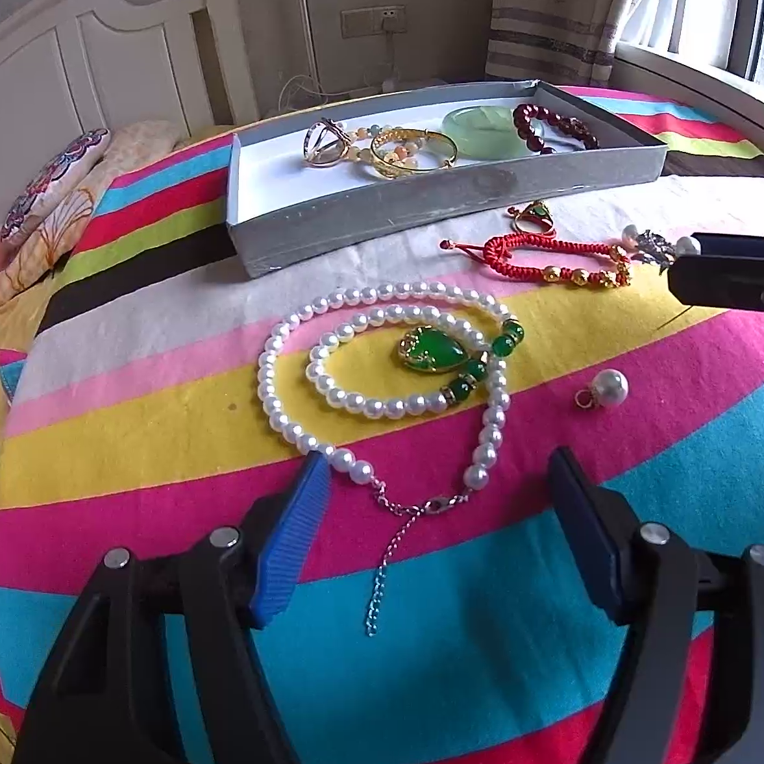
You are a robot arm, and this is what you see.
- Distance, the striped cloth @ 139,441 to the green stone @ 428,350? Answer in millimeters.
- 128 mm
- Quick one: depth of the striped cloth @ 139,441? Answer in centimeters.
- 13.1 cm
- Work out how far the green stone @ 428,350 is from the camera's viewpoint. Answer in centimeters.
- 15.0 cm
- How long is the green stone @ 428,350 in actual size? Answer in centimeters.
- 2.6 cm
